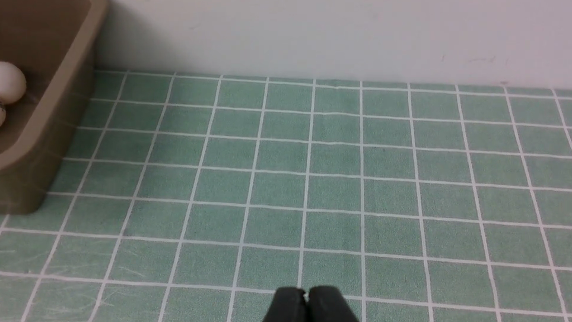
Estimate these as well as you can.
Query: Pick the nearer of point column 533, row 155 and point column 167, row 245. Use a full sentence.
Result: Between point column 167, row 245 and point column 533, row 155, the nearer to the camera turns out to be point column 167, row 245.
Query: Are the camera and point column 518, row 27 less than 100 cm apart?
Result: yes
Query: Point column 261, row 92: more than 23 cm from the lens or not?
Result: yes
